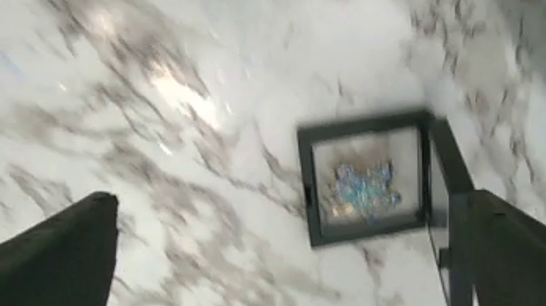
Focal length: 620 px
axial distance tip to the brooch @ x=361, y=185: 4.1 inches
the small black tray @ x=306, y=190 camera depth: 12.5 inches
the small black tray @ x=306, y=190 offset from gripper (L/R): right: 0.1 inches
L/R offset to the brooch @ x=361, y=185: right: 1.2 inches
